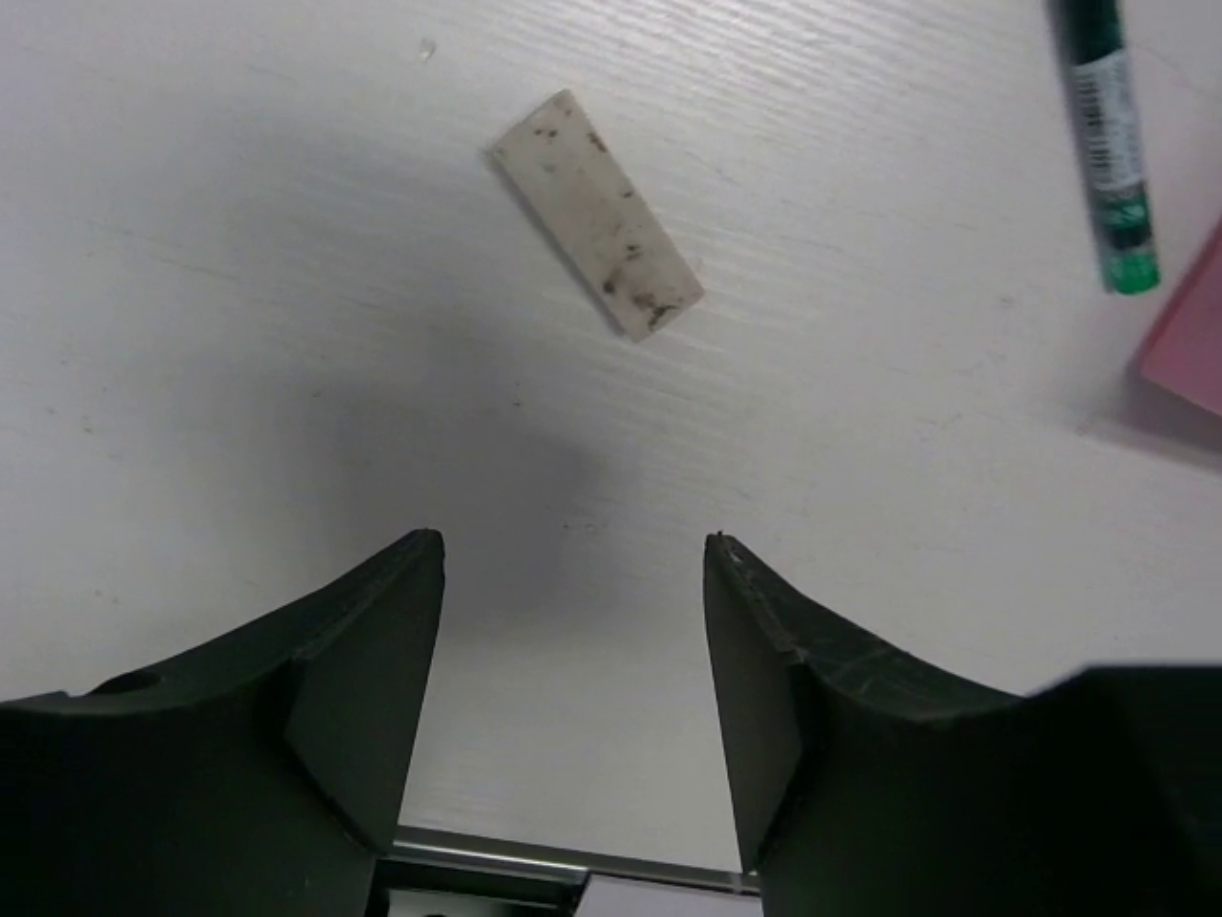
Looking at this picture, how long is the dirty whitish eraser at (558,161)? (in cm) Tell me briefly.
5.3 centimetres.
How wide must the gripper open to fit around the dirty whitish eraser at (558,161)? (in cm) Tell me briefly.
About 2.0 centimetres.
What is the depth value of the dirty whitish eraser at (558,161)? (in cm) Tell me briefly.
Approximately 15.8 centimetres.
